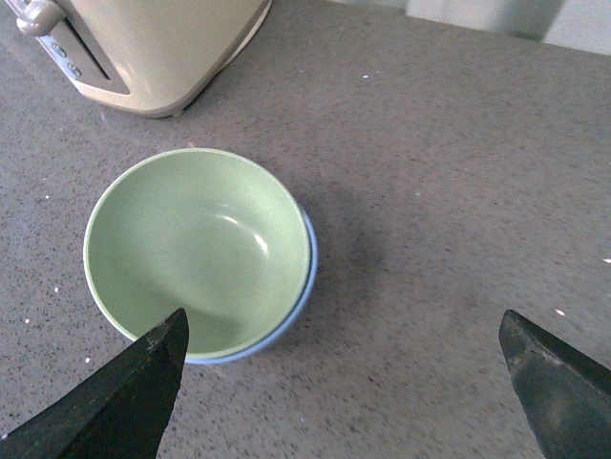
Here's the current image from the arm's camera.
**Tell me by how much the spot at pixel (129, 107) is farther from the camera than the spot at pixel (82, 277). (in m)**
about 0.054m

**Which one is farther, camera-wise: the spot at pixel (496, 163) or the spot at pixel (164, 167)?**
the spot at pixel (496, 163)

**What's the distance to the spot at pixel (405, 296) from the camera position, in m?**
about 0.282m

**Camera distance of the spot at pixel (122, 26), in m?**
about 0.301m

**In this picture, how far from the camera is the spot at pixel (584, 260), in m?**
about 0.279m

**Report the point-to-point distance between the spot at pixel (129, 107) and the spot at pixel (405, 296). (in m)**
about 0.319m

